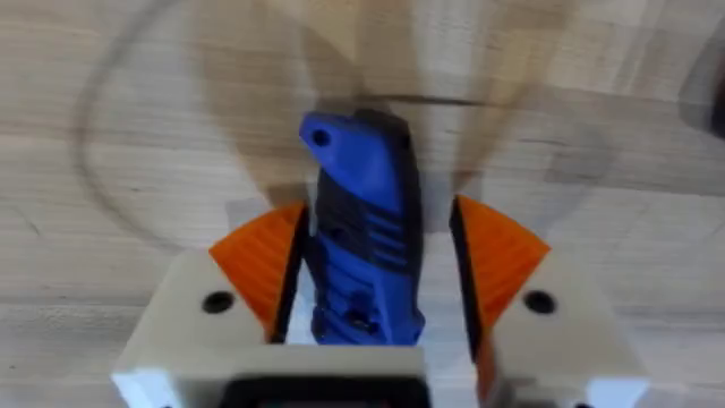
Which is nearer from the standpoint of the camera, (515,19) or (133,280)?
(515,19)

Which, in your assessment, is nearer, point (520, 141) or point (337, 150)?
point (337, 150)

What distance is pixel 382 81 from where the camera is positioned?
0.19m

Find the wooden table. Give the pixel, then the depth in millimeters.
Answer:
(135, 135), 183 millimeters

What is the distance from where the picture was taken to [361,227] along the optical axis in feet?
0.61

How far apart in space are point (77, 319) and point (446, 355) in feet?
0.68

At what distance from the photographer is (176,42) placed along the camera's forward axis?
0.559 feet

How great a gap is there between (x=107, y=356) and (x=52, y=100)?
0.460 feet

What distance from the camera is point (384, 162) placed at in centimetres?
18.6

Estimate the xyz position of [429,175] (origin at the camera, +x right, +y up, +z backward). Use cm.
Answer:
(3.1, 1.2, -20.8)

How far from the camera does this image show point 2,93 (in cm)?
17.1

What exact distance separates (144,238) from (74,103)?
2.67 inches

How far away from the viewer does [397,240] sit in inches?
7.17

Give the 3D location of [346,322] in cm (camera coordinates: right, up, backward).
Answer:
(-1.1, -6.2, -20.5)

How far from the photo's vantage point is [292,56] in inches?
6.99

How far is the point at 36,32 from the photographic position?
0.16 m

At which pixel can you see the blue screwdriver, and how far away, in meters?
[361, 221], 0.186 meters

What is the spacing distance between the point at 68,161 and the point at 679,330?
1.202ft

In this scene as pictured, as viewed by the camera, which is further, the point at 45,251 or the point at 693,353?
the point at 693,353
